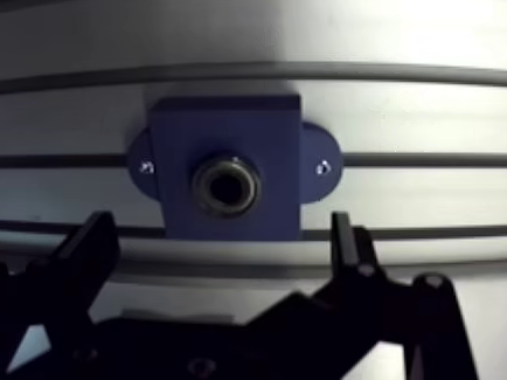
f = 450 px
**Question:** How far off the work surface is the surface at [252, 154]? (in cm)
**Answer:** 2.4 cm

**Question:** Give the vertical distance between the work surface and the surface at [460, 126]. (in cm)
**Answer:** 0.0 cm

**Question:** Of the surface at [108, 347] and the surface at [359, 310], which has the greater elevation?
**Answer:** the surface at [108, 347]

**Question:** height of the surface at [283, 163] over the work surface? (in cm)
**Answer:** 2.4 cm

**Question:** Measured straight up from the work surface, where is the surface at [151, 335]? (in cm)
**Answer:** 15.9 cm

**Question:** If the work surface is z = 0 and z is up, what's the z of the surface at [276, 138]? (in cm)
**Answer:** 2.4 cm

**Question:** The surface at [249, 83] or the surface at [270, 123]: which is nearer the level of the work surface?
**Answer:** the surface at [249, 83]

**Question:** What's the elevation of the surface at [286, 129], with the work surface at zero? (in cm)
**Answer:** 2.4 cm

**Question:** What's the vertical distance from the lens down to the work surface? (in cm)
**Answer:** 22.4 cm

